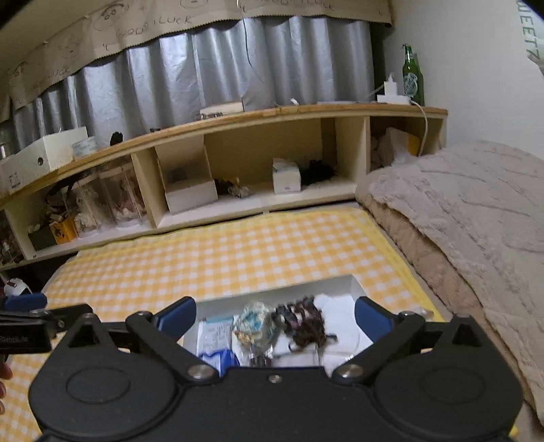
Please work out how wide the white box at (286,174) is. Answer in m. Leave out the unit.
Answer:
0.090
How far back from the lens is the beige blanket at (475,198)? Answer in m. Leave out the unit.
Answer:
0.380
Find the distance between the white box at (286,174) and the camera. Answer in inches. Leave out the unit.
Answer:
31.7
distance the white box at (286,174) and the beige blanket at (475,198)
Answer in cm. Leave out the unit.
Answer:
57.0
